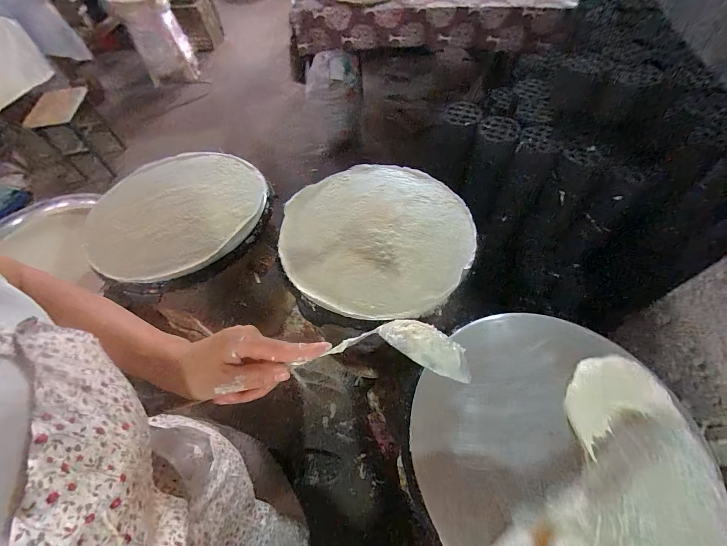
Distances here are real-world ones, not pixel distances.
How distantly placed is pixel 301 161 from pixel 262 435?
195.4 centimetres

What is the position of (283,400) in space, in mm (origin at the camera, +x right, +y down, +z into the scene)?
(-328, 526, 1343)

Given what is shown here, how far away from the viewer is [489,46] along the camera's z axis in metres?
1.575

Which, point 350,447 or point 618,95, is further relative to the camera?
point 350,447

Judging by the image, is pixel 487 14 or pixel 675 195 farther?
pixel 487 14

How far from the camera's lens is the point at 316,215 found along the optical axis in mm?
680

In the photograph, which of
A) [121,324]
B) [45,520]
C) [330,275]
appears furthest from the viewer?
[330,275]

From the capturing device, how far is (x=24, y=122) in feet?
6.322

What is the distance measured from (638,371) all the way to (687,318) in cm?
17.7

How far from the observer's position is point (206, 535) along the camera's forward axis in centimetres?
33.4

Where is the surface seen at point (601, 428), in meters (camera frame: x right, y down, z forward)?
(0.316, 0.206, 0.432)

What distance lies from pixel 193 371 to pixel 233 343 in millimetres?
48

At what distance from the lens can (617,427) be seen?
43.1 cm

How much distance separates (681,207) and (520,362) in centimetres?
54.9

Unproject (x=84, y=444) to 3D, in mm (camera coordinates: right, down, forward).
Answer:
(-164, 101, 192)

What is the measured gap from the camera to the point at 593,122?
721mm

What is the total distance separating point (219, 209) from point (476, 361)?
1.970 ft

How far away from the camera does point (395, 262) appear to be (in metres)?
0.601

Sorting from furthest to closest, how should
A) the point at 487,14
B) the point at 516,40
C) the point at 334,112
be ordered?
1. the point at 334,112
2. the point at 516,40
3. the point at 487,14

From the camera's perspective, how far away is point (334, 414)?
131.2 centimetres

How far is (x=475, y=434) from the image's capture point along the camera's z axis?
1.457ft

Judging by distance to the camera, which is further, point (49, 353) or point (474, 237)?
point (474, 237)

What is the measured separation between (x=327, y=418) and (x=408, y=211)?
983mm
